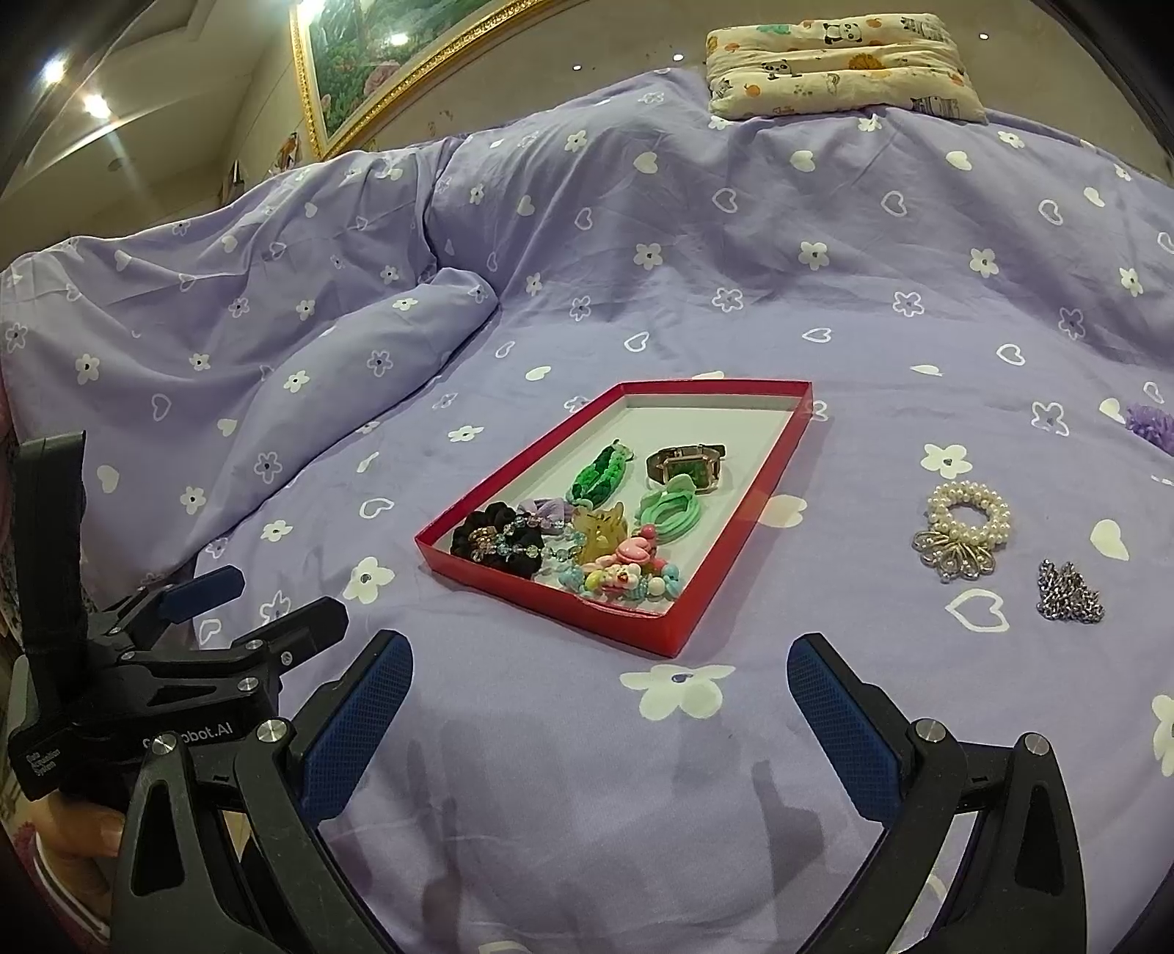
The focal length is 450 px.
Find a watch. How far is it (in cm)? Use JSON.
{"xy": [698, 461], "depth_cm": 30.3}
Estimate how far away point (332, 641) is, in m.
0.15
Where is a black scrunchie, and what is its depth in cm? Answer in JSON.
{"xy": [495, 514], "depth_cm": 32.5}
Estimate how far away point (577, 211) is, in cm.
62.2
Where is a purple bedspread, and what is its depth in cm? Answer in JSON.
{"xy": [511, 806], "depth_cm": 13.0}
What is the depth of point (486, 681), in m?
0.18
